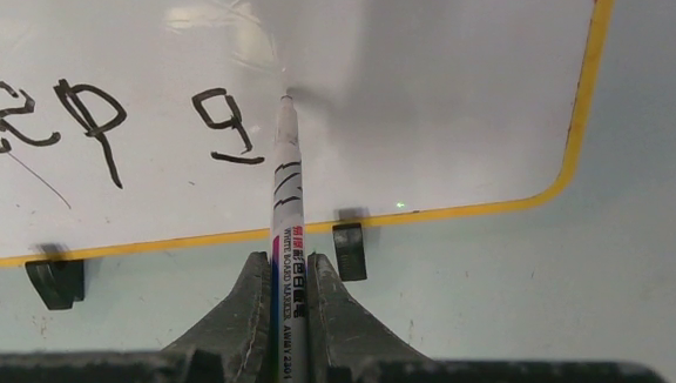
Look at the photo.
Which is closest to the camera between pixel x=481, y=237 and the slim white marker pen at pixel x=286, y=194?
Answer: The slim white marker pen at pixel x=286, y=194
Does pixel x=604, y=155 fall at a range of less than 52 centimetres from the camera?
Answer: Yep
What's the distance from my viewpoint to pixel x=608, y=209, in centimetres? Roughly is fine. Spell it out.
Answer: Twenty-five centimetres
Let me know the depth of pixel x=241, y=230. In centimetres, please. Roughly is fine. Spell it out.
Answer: Twenty-three centimetres
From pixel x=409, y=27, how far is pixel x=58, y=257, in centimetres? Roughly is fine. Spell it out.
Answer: Twenty centimetres
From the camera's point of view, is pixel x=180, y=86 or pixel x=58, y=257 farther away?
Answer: Pixel x=58, y=257
